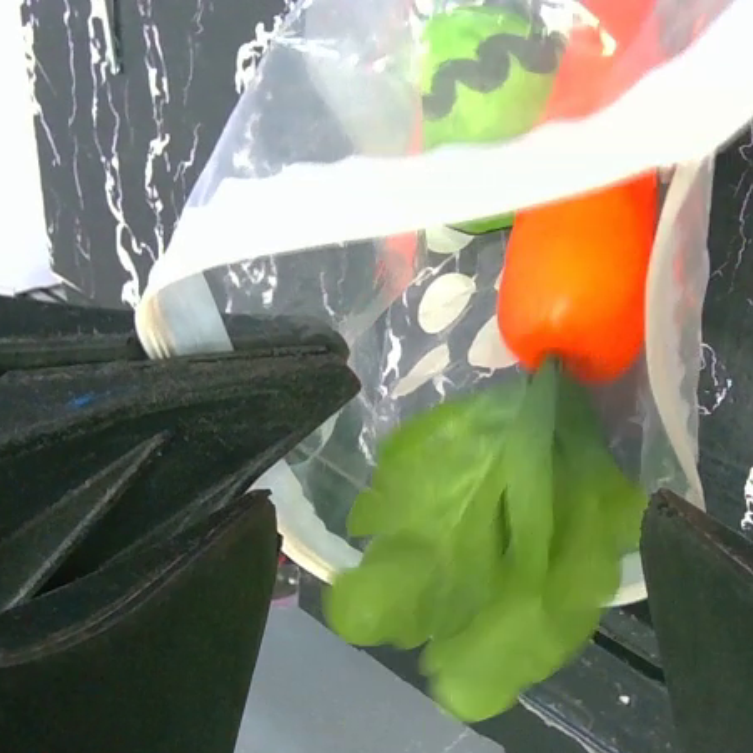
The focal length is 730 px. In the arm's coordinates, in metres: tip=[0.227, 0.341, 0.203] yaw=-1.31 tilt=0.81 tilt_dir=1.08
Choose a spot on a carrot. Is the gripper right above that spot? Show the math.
Carrot: pixel (576, 267)
Where the gripper would land: (607, 409)
Offset right in the image ≈ -0.015 m
Offset up in the image ≈ 0.036 m
Image right, in the arm's axes = (cos(yaw), sin(yaw)) = (cos(-1.31), sin(-1.31)) = (0.258, -0.966)
Image up, in the arm's axes = (-sin(yaw), cos(yaw)) = (0.966, 0.258)
Move = offset right * image right + offset up * image up = -0.015 * (0.258, -0.966) + 0.036 * (0.966, 0.258) = (0.031, 0.024) m
New position = tip + move = (0.227, 0.341) + (0.031, 0.024) = (0.258, 0.365) m
Distance to move = sqrt(0.031^2 + 0.024^2) = 0.039 m
Lined up (within 0.02 m)? 0.039 >= 0.02, so no
